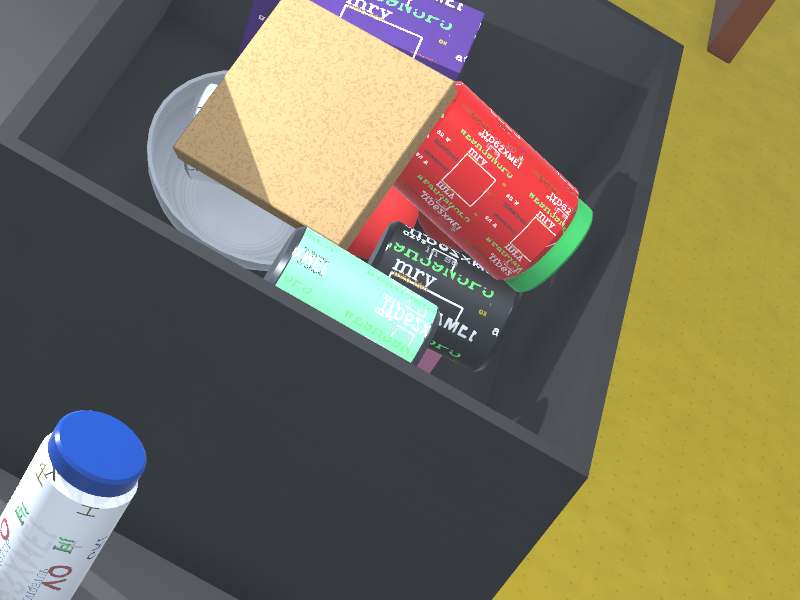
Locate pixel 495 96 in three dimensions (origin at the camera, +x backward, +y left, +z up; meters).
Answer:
(-1.794, -0.081, 0.172)

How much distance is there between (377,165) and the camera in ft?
4.595

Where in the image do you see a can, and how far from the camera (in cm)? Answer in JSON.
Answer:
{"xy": [453, 290], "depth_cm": 153.6}

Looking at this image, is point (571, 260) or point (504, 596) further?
point (504, 596)

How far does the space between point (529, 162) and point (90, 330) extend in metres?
0.377

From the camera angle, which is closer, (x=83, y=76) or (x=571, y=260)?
(x=83, y=76)

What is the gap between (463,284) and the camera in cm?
153.9

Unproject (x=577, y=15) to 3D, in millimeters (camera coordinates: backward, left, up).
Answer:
(-1739, -146, 234)

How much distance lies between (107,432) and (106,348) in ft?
0.238

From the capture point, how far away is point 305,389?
4.135ft

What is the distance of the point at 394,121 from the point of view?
55.52 inches

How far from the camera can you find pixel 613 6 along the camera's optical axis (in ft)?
5.698

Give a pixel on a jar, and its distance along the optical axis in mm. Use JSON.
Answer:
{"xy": [67, 505], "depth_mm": 1200}

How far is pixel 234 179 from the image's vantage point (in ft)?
4.620

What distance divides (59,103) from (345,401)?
27.8 cm

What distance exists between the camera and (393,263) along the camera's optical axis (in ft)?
5.028

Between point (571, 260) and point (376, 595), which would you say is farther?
point (571, 260)

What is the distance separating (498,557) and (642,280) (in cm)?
252.9

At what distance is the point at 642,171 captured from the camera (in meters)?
1.557
